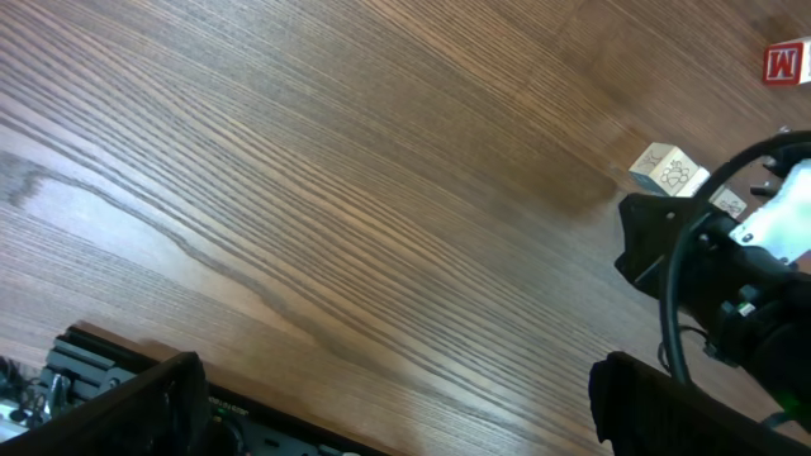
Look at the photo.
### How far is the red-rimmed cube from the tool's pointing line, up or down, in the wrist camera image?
0.043 m up

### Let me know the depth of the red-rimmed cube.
0.315 m

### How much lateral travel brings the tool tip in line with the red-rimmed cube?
0.295 m to the right

